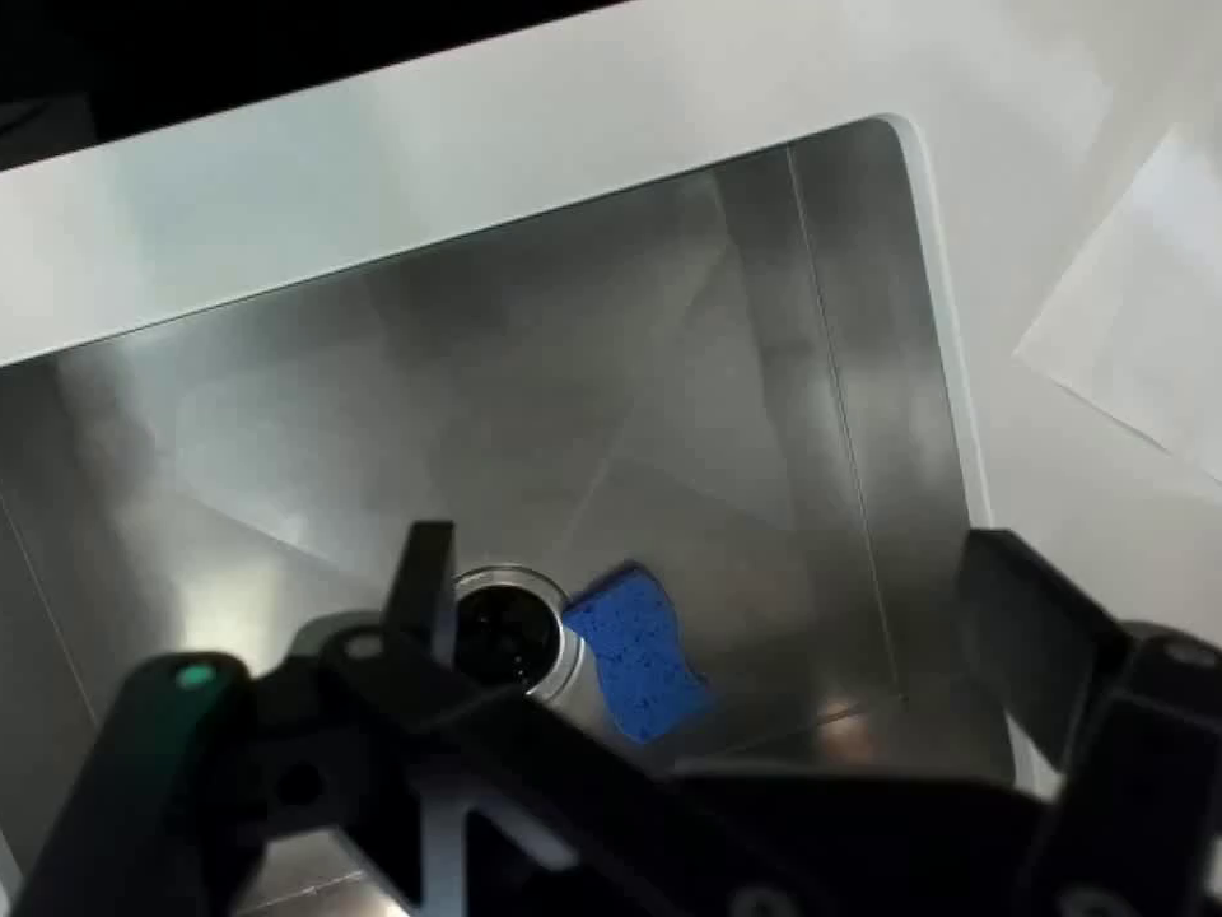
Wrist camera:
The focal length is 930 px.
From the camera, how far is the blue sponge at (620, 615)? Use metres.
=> 0.656 m from the camera.
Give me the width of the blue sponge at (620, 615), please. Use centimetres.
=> My estimate is 6.3 cm.
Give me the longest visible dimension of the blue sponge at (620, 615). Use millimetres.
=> Probably 120 mm.
